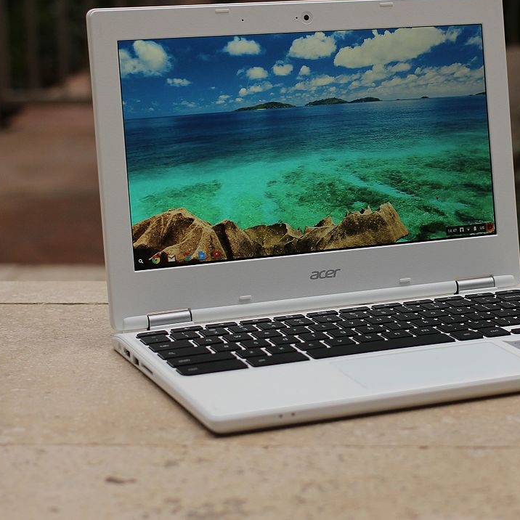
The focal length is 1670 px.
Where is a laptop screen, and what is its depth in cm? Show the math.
Location: (305, 142)
Edges: (127, 156), (486, 128)
Apparent span = √((486 − 127)² + (156 − 128)²) = 360 px
Real span ≈ 23.2 cm
Distance = focal length × real span / apparent span = 1670 × 23.2 / 360 = 107.6 cm
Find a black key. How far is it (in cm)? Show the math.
Location: (380, 346)
Edges: (309, 354), (452, 338)
Apparent span = √((452 − 309)² + (354 − 338)²) = 144 px
Real span ≈ 8.5 cm
Distance = focal length × real span / apparent span = 1670 × 8.5 / 144 = 98.6 cm
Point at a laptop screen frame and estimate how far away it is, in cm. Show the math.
Location: (291, 266)
Edges: (102, 173), (510, 147)
Apparent span = √((510 − 102)² + (173 − 147)²) = 409 px
Real span ≈ 26.3 cm
Distance = focal length × real span / apparent span = 1670 × 26.3 / 409 = 107.4 cm
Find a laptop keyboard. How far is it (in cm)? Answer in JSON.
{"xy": [355, 330], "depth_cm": 102.0}
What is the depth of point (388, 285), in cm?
110.3
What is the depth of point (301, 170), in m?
1.071
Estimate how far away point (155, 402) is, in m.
0.941
